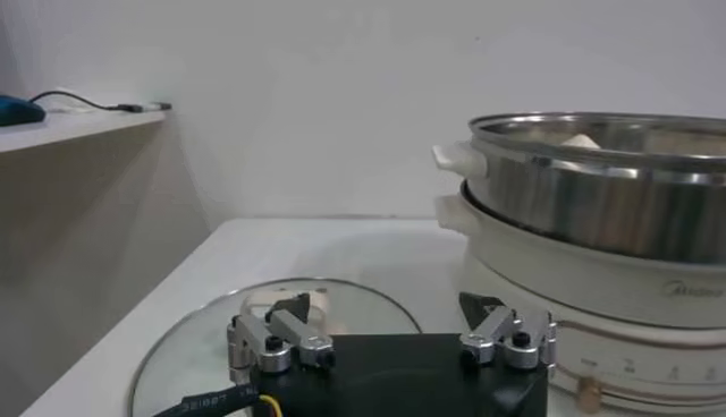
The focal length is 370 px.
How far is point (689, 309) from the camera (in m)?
0.266
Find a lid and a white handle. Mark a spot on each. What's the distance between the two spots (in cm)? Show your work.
Lid: pixel (183, 369), depth ≈ 36.2 cm
White handle: pixel (457, 158), depth ≈ 34.9 cm
Difference in the image plane ≈ 33.5 cm
Depth difference = 36.2 - 34.9 = 1.3 cm
Distance = √(difference in the image plane² + depth difference²) = √(33.5² + 1.3²) = 33.5 cm
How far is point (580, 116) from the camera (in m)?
0.477
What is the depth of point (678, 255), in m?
0.248
